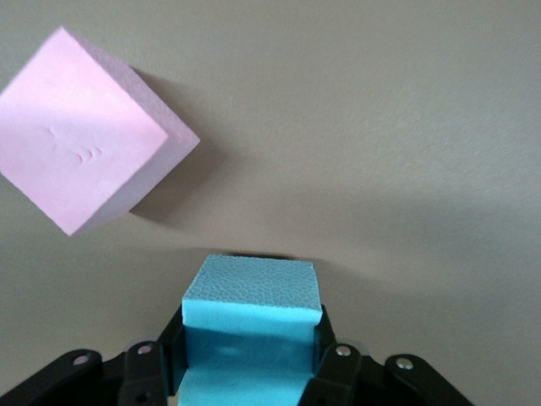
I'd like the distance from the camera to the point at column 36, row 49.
183 mm

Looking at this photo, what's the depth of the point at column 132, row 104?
131 mm

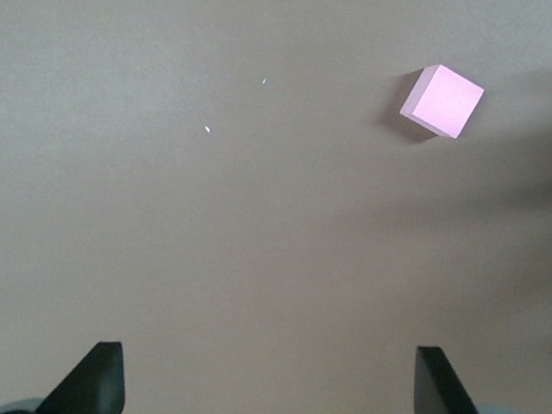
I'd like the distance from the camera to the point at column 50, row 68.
591 mm

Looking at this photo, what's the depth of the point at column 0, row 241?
632 mm

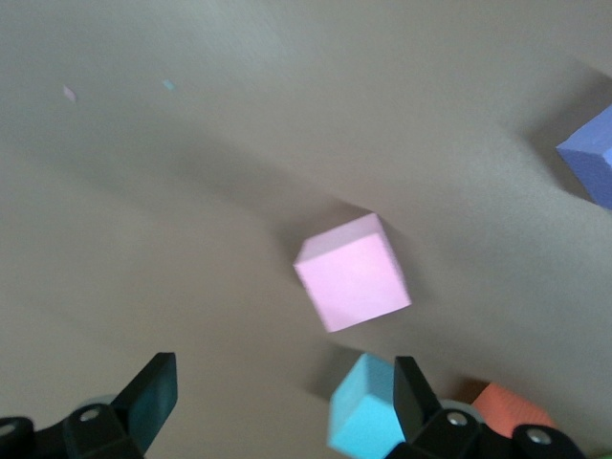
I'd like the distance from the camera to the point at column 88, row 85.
306 mm

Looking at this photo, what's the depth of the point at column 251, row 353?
363 mm

